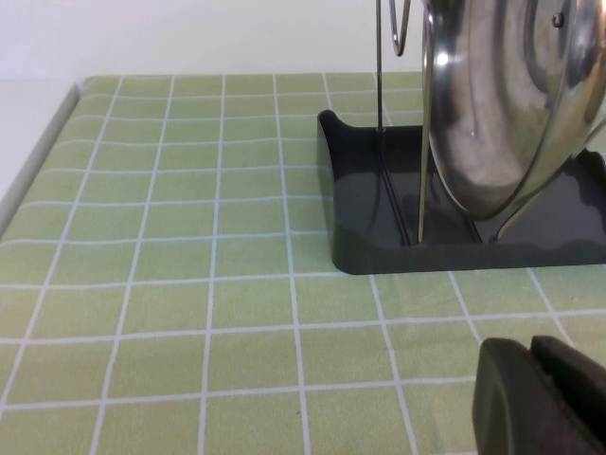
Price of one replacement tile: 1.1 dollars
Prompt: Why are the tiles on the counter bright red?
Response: They aren't red; they're green.

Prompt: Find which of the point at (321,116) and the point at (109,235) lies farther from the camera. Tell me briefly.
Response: That would be the point at (321,116).

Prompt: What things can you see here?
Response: Tiled counter, black tray rack, shiny metal item, dark gripper fingers

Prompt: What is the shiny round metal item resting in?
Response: A black rack with a tray

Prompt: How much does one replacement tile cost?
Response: One replacement tile costs 1.1 dollars.

